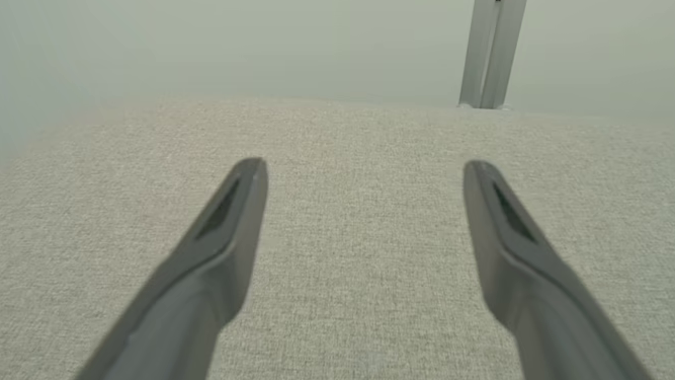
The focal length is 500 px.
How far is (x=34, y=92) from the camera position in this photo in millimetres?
853

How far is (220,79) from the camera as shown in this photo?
2.692 feet

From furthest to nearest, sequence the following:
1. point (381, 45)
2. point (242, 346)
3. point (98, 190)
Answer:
point (381, 45), point (98, 190), point (242, 346)

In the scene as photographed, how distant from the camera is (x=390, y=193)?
348mm

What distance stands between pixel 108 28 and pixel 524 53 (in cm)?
67.6

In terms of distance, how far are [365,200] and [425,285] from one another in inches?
3.30

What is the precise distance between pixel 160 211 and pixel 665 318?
1.006 ft

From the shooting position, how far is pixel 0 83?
84.5cm

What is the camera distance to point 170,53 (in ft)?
2.624

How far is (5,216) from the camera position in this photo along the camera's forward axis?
0.340 meters

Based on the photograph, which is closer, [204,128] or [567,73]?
[204,128]

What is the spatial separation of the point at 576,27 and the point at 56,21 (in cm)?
83.5

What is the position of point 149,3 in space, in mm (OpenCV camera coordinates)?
(-295, -294, 757)

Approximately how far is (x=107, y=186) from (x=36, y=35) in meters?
0.599

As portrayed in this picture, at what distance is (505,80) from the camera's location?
79.6 centimetres

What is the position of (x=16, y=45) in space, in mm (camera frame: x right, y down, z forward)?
(-534, -242, 805)

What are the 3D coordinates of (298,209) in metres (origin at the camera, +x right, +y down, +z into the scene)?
(-0.025, 0.012, 0.332)

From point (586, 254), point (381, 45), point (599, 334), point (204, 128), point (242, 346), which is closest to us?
point (599, 334)

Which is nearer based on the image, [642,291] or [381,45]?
[642,291]

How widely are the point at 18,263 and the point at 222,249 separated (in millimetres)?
277

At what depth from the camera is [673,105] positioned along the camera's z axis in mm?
801

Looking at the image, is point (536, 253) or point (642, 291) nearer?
point (536, 253)

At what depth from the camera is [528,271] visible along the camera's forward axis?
76 mm
